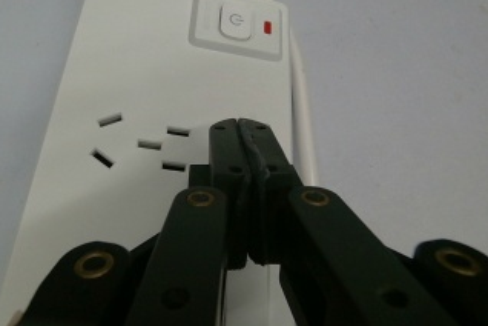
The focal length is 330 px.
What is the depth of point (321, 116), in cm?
15.9
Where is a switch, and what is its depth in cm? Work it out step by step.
Pixel: (235, 22)
Endpoints: (220, 20), (252, 20)
Apparent size = 252 - 220 = 32 px
Physical size: about 1.3 cm
Distance from the camera = focal length * physical size / apparent size = 330 * 1.3 / 32 = 13.4 cm
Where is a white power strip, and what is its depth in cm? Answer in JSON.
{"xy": [177, 65], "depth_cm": 12.5}
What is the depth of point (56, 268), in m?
0.058
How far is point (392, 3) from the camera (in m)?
0.198
